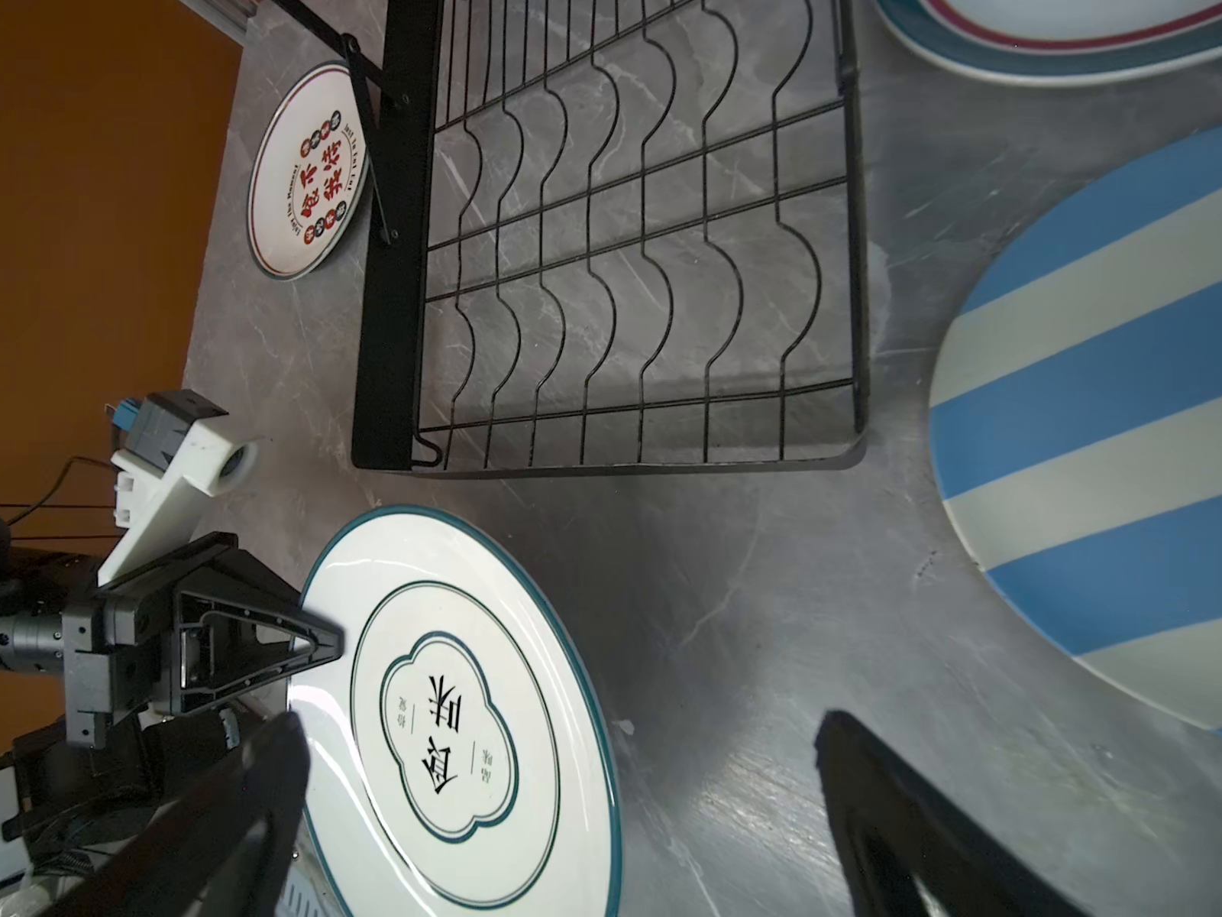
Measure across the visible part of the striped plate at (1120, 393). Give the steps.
Real size ≈ 18.3 cm
Edges: (1120, 169), (1120, 687)
Size in pixels = 687 - 169 = 518 px
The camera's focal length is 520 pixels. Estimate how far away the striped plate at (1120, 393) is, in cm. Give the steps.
Distance from the camera = focal length * real size / size in pixels = 520 * 18.3 / 518 = 18.4 cm
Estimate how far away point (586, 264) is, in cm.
33.3
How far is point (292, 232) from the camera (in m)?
0.53
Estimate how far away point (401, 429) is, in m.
0.36
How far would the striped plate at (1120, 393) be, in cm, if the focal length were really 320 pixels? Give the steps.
Distance from the camera = focal length * real size / size in pixels = 320 * 18.3 / 518 = 11.3 cm
